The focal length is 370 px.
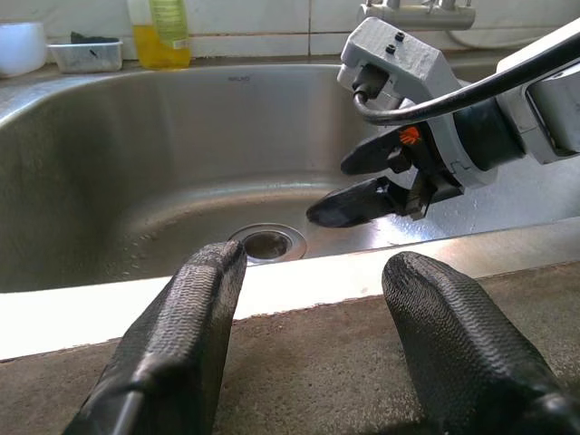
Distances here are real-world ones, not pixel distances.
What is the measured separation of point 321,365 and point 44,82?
0.440 meters

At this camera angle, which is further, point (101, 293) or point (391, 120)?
point (391, 120)

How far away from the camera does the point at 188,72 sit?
0.479m

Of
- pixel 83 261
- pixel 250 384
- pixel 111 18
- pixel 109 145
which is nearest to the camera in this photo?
pixel 250 384

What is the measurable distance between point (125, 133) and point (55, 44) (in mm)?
119

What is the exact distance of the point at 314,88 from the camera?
1.695 feet

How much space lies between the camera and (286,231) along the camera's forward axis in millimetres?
512

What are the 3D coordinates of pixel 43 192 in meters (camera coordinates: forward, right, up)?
(0.302, -0.204, 0.020)

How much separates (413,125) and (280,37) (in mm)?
406

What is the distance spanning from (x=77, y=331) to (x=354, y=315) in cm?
7.5

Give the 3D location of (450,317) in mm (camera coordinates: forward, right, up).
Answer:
(70, 30, -19)

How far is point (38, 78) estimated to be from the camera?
1.349 feet

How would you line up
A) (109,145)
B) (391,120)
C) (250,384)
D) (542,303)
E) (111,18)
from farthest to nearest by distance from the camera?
(111,18)
(109,145)
(391,120)
(542,303)
(250,384)

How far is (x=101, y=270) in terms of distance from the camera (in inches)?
15.11

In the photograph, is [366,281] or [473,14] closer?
[366,281]

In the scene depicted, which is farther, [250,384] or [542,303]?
[542,303]

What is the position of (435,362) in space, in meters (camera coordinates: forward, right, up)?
(0.075, 0.029, -0.029)

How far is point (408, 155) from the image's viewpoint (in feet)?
0.709

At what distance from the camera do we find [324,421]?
0.264 feet

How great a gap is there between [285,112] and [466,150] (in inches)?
14.50

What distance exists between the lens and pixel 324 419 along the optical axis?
0.081 meters

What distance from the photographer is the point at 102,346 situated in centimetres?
9.6

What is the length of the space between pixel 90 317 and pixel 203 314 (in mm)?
56
